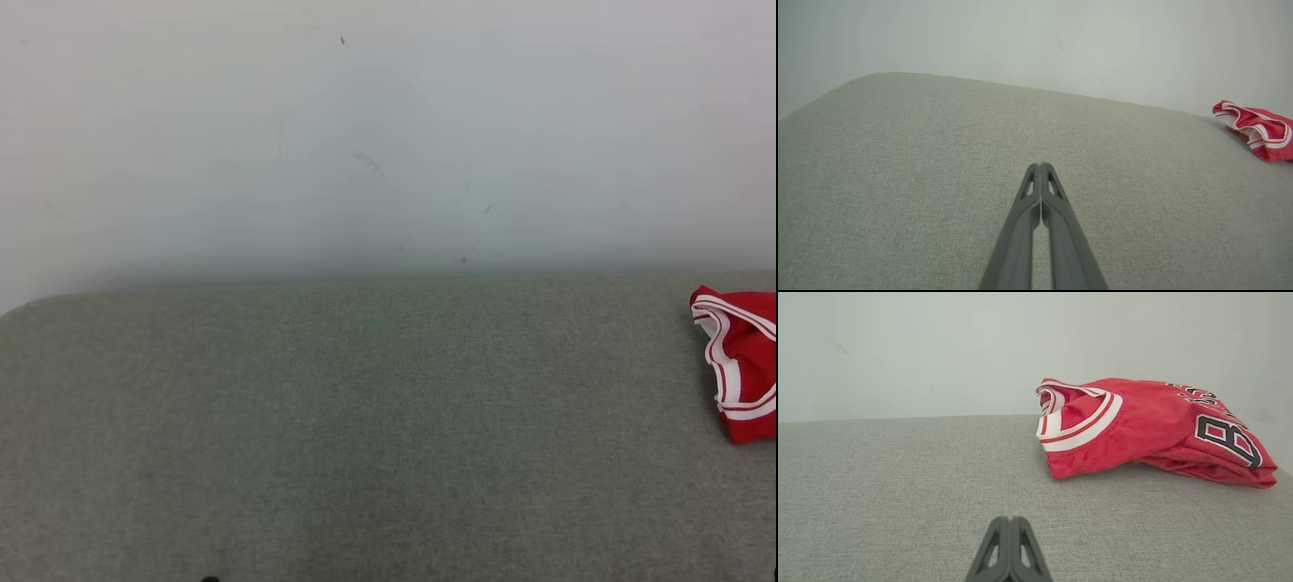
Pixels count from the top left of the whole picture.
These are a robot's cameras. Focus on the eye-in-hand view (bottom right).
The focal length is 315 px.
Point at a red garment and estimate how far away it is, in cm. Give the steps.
Location: (1148, 427)
Edges: (1038, 427), (1255, 436)
Span in the image = √((1255 − 1038)² + (436 − 427)²) = 217 px
Real span ≈ 19.4 cm
Depth = focal length × real span / span in the image = 315 × 19.4 / 217 = 28.2 cm
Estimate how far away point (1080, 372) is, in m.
0.610
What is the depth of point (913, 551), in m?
0.228
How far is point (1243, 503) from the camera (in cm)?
27.2
